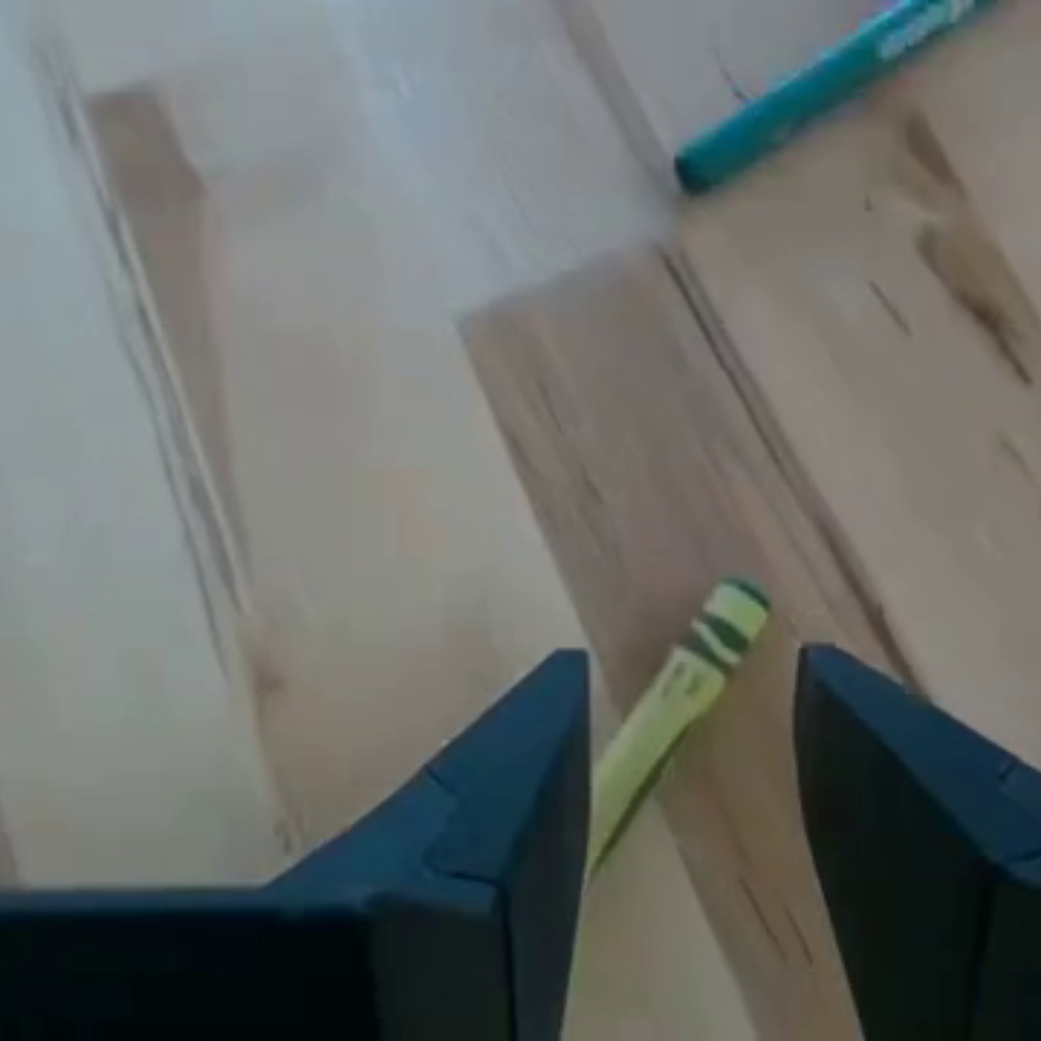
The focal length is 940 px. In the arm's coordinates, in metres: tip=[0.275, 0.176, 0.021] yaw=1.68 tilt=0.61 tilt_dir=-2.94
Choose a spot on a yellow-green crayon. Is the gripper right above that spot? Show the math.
Yellow-green crayon: at (669, 709)
Spot straight below the gripper: (682, 701)
Gap right in the image ≈ -0.002 m
Gap up in the image ≈ -0.001 m
Image right, in the arm's axes = (cos(yaw), sin(yaw)) = (cos(1.68), sin(1.68)) = (-0.109, 0.994)
Image up, in the arm's axes = (-sin(yaw), cos(yaw)) = (-0.994, -0.109)
Move = gap right · image right + gap up · image up = -0.002 · (-0.109, 0.994) + (-0.001) · (-0.994, -0.109) = (0.001, -0.002) m
Target = tip + move = (0.275, 0.176) + (0.001, -0.002) = (0.276, 0.174) m
Distance to move = √(0.001² + (-0.002)²) = 0.002 m
Lined up (within 0.02 m)? 0.002 < 0.02, so yes
